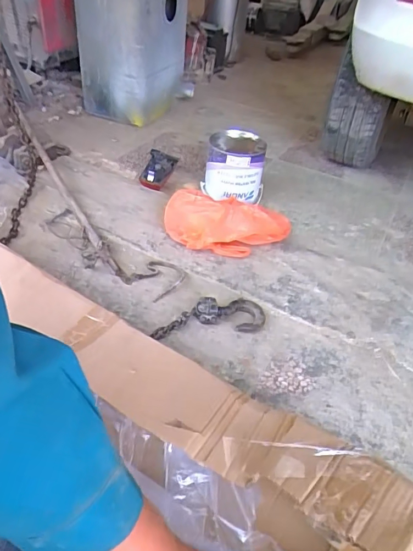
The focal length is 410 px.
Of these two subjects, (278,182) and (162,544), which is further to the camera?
(278,182)

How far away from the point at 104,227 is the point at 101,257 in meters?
0.12

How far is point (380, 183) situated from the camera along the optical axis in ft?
4.28

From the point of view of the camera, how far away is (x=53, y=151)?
1.25 metres

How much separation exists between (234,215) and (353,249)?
313 millimetres

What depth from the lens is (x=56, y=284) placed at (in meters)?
0.66

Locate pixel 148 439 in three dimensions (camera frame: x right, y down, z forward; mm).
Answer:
(-80, 225, 570)

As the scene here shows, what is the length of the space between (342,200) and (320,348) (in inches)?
22.53

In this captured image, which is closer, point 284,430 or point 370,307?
point 284,430

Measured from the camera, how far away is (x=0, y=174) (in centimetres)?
101.6

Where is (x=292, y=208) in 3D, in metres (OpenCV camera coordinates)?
(0.237, -0.186, 1.144)

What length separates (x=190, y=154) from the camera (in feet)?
4.47

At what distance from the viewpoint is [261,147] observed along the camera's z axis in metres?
1.08

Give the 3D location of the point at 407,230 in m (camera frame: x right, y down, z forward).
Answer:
(0.528, -0.118, 1.091)

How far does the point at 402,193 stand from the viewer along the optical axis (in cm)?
124.1

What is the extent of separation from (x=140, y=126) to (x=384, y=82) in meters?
0.84

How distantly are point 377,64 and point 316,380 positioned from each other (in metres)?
0.72

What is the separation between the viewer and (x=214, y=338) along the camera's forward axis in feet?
2.48

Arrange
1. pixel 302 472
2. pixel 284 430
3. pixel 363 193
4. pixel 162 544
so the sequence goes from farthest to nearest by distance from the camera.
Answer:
1. pixel 363 193
2. pixel 284 430
3. pixel 302 472
4. pixel 162 544

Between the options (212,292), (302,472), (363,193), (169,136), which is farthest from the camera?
(169,136)

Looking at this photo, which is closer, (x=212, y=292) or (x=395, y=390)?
(x=395, y=390)

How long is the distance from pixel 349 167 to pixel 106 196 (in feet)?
2.60

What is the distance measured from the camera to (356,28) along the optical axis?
934 millimetres
